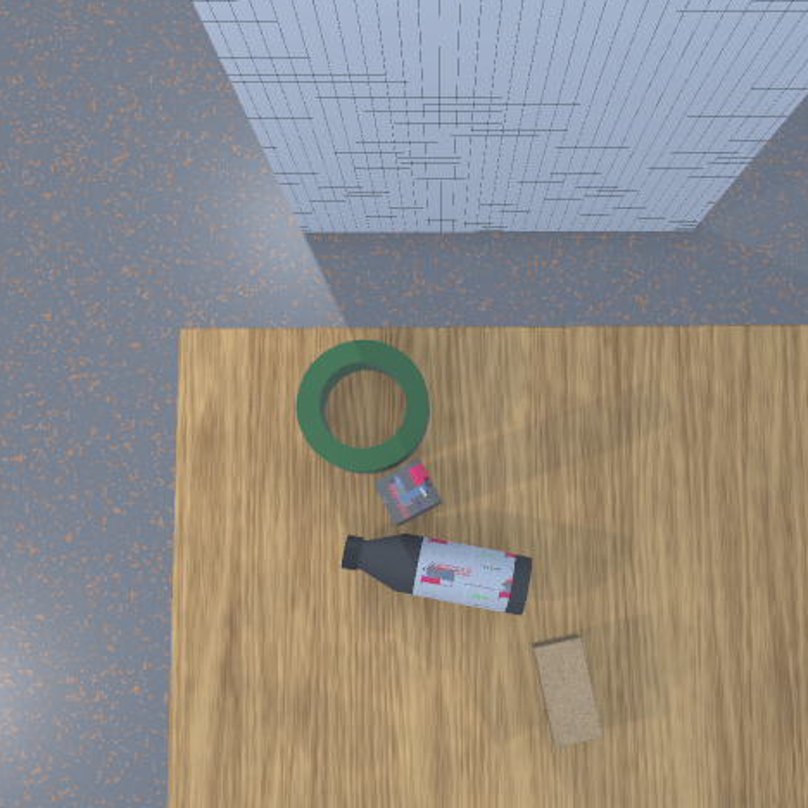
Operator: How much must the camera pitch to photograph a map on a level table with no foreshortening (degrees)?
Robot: ~7°.
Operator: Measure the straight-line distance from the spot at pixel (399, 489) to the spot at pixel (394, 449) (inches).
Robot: ~3 inches.
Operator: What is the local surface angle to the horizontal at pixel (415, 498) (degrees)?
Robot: ~0°.
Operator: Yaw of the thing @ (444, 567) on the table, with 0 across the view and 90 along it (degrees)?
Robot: ~11°.
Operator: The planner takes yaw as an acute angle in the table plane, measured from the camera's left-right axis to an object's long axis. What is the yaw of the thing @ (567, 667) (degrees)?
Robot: ~78°.
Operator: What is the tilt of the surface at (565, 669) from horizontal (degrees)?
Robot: ~0°.
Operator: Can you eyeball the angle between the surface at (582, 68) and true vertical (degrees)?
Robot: ~0°.
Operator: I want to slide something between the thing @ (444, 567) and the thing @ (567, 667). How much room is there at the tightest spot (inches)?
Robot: ~1 inch.
